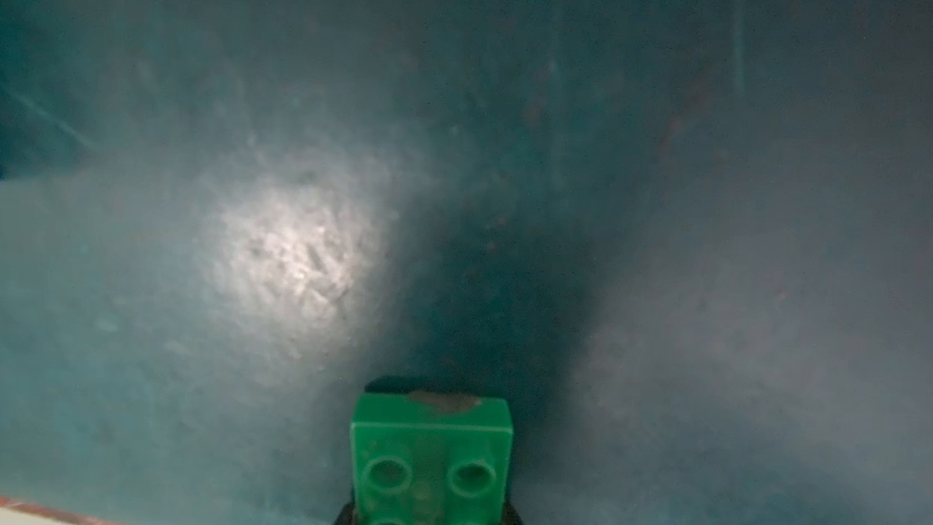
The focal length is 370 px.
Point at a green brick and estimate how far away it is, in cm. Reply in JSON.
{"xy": [430, 443], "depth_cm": 7.4}
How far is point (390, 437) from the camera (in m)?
0.074
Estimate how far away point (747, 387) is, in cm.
7.6
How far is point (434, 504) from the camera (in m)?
0.079
